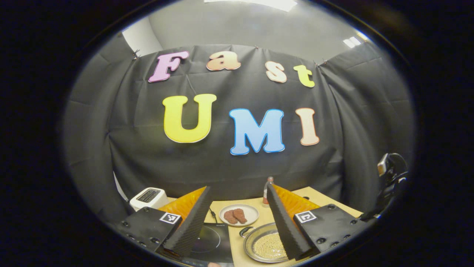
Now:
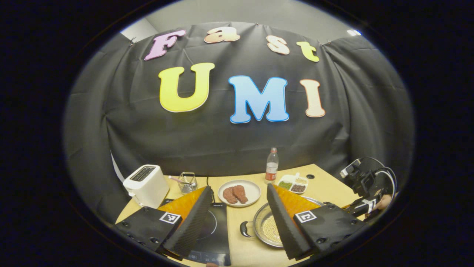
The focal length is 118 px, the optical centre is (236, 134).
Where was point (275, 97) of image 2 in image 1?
[272, 130]
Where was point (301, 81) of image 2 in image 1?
[297, 111]
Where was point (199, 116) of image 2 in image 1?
[201, 147]
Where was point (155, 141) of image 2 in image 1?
[159, 166]
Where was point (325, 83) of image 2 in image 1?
[319, 109]
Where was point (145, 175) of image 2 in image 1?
[150, 197]
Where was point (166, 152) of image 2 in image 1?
[170, 177]
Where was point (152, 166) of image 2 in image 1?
[156, 189]
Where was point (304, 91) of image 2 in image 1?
[299, 120]
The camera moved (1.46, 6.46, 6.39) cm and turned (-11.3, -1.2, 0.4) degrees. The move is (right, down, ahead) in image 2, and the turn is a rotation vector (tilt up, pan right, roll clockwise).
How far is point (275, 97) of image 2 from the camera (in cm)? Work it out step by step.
In image 1: (272, 130)
Lens distortion: too large to triangulate
Estimated depth ~ 63.3 cm
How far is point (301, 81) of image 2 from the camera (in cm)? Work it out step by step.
In image 1: (297, 111)
Lens distortion: too large to triangulate
Estimated depth ~ 63.6 cm
